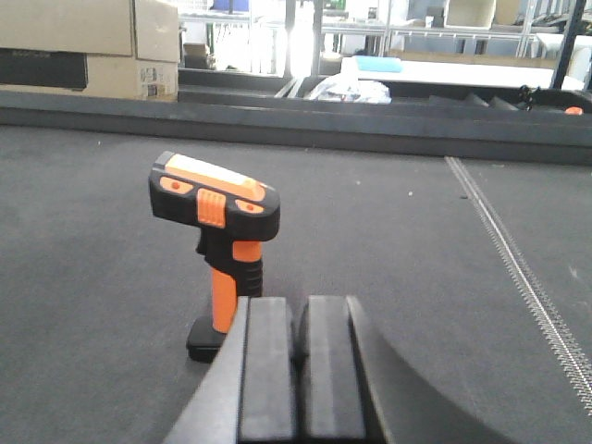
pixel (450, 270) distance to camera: 57.2 centimeters.
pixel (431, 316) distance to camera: 48.8 centimeters.
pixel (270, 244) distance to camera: 61.1 centimeters.
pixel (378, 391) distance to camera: 7.8 centimeters.
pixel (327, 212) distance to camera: 70.8 centimeters.
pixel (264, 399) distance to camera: 8.1 centimeters.
